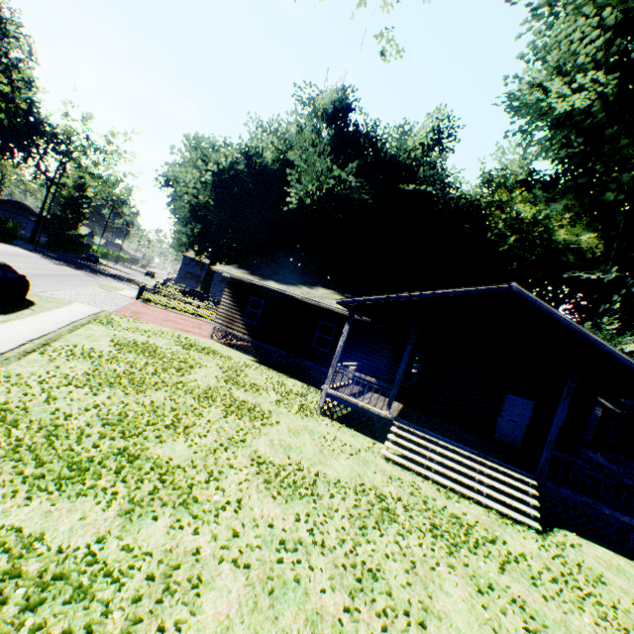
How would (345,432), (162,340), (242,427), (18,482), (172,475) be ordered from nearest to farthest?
(18,482)
(172,475)
(242,427)
(345,432)
(162,340)

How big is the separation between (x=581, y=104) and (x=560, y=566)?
25.5 m

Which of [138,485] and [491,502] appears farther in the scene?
[491,502]

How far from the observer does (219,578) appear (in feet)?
13.2

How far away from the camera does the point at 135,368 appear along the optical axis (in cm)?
1059

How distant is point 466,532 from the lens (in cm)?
725

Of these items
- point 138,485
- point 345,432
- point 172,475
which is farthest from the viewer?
point 345,432

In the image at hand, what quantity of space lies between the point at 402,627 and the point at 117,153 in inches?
2569

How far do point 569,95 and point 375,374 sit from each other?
22317 mm

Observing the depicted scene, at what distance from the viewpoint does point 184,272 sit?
79.4 meters

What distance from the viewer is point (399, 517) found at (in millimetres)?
6949

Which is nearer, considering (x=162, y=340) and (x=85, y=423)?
(x=85, y=423)

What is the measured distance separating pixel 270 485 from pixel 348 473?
8.49ft

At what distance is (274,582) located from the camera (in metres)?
4.23

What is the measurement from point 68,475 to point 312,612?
13.1ft

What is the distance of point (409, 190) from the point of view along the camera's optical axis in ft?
75.8

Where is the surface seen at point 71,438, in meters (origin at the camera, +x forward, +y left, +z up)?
(5.77, 4.47, -2.21)

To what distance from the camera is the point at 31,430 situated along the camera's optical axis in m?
5.53

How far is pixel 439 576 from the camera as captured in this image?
550 centimetres

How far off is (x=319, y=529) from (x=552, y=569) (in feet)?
18.5

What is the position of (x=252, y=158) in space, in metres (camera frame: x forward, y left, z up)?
(24.19, 4.95, 12.06)

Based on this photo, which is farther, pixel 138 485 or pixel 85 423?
pixel 85 423

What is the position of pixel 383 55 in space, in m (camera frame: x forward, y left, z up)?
(8.35, -1.76, 6.88)
